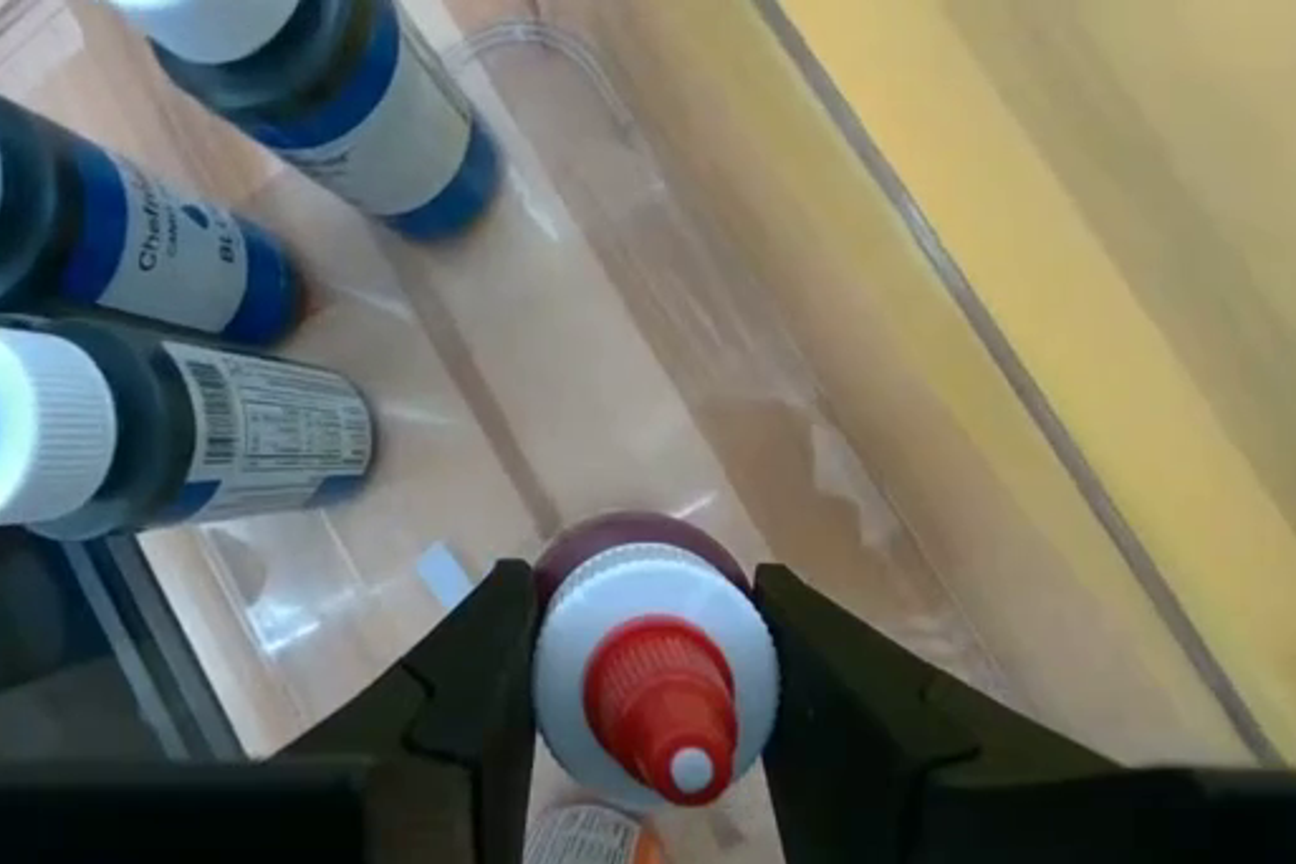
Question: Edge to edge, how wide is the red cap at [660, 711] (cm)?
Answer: about 1.4 cm

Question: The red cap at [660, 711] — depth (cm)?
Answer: about 7.1 cm

